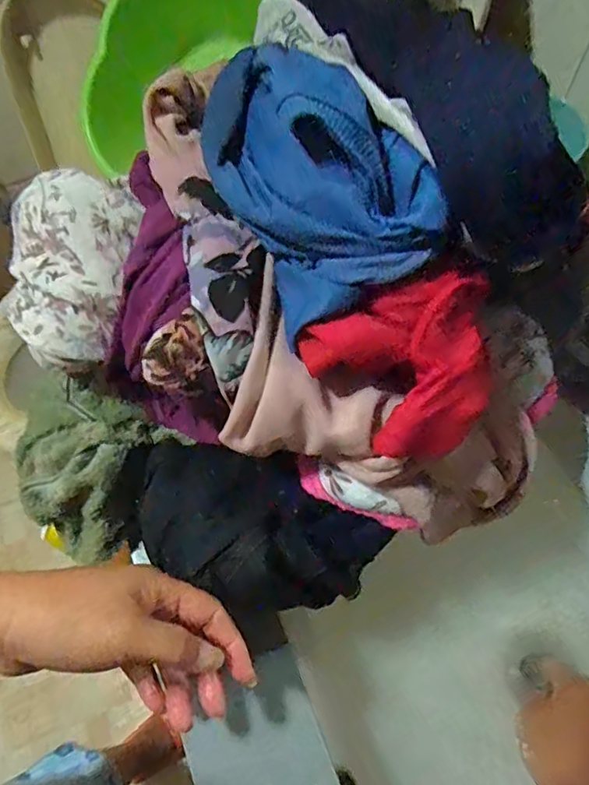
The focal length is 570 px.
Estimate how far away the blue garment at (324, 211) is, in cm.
29.1
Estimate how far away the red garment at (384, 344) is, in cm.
28.7
